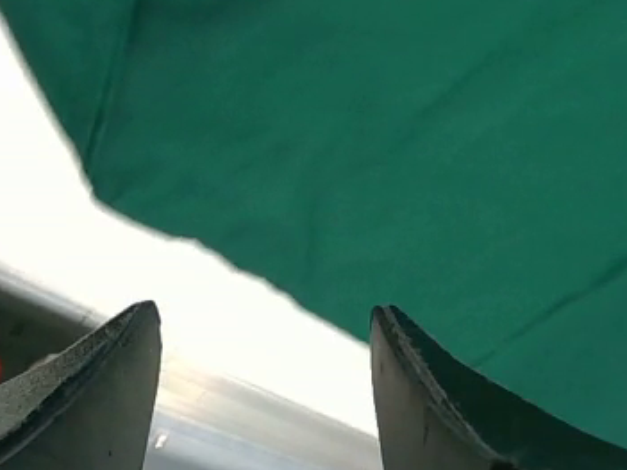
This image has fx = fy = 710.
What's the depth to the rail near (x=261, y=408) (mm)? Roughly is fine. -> 468
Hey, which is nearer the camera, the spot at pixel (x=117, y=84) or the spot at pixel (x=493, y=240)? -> spot at pixel (x=117, y=84)
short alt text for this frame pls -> Green cloth on a white surface, seen past gripper fingers
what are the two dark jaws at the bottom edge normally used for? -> gripping and picking things up
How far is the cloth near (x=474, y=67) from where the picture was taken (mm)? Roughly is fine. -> 328
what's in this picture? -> A wrist-camera view of a creased green cloth on a white surface, with a shiny metal strip along the surface's edge and two dark gripper fingers at the bottom.
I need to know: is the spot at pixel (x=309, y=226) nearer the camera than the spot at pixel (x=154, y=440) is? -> Yes.
